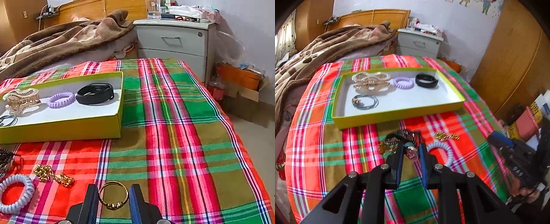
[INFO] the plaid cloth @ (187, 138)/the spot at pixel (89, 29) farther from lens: The spot at pixel (89, 29)
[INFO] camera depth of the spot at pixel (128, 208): 0.140 m
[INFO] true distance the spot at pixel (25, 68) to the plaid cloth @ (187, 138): 0.672 m
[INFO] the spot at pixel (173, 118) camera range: 0.252 m
